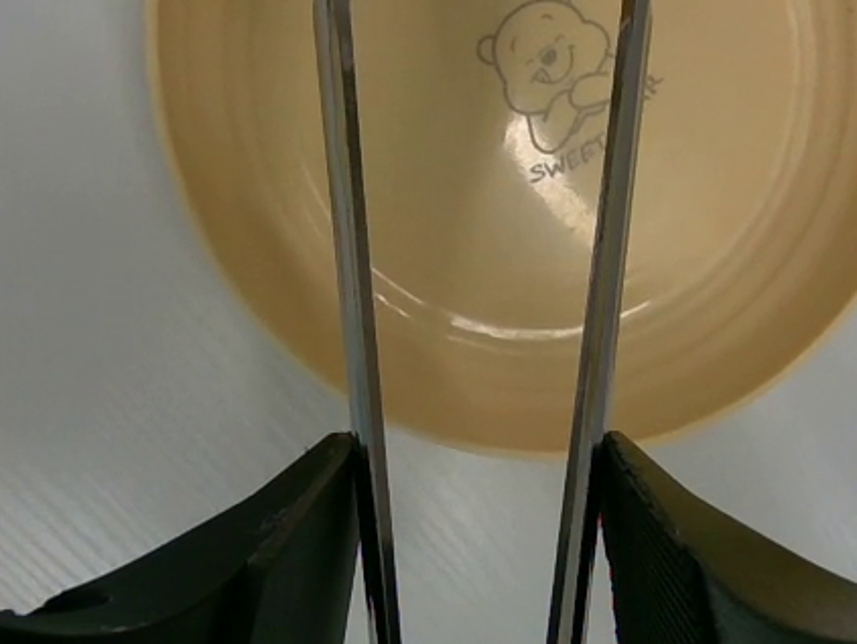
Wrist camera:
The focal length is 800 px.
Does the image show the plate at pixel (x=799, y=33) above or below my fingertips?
above
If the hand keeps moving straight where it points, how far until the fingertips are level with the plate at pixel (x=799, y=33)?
130mm
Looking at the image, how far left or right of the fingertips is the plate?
90mm right
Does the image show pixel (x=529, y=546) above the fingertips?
no
